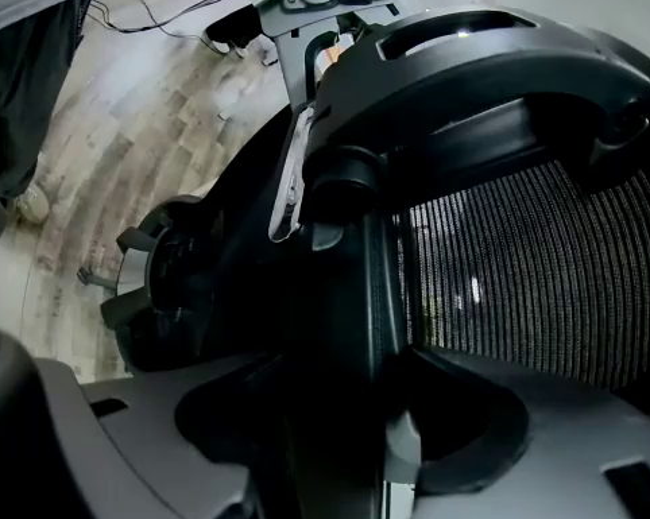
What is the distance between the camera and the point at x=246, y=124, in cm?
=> 171.7 cm
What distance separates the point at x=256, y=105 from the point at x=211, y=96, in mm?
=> 654 mm
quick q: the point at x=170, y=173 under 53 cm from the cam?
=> no
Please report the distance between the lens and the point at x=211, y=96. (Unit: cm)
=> 132.9 cm
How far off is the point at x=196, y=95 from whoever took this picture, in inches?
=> 47.2 in
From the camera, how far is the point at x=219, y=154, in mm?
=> 1439 mm
